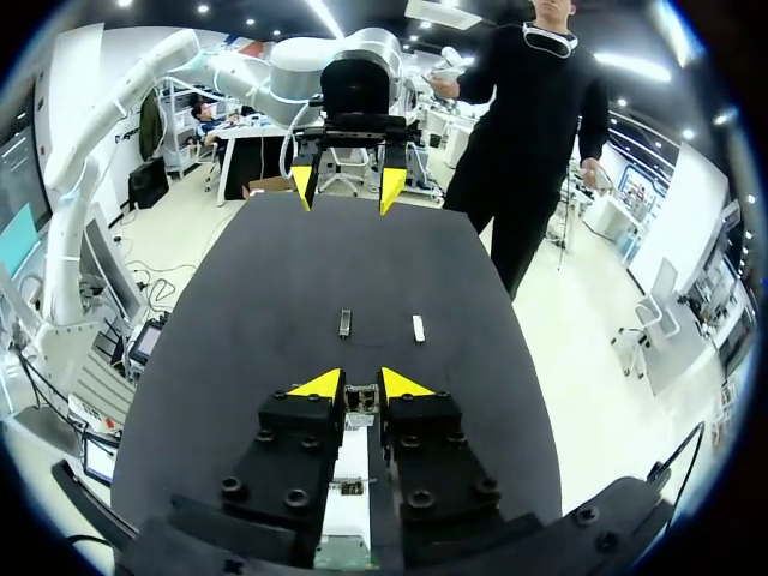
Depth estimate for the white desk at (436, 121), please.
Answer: Around 435 cm.
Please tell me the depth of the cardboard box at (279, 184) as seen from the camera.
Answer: I'd say 204 cm.
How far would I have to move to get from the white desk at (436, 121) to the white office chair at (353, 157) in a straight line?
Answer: Looks like 324 cm.
